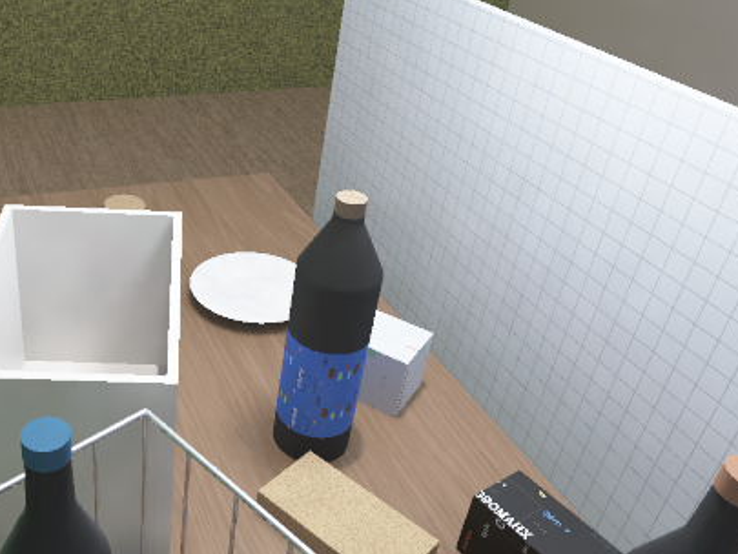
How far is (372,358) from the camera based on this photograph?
946 millimetres

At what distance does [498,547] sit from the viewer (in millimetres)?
774

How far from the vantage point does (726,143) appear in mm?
833

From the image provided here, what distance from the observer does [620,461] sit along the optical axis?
3.288ft

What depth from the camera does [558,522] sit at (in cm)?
77.4

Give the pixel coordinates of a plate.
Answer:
[245, 287]

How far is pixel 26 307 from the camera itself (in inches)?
34.73

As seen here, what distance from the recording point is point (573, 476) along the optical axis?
1.075 metres

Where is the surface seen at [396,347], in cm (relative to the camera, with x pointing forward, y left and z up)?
(95.1, -2.8, -8.3)

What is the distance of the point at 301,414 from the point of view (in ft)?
2.772

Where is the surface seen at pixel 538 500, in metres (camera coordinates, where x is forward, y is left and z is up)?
(0.793, -0.156, -0.213)

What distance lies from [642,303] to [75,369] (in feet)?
2.183

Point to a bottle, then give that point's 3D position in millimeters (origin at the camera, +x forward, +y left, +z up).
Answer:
[328,334], at (786, 42, -57)
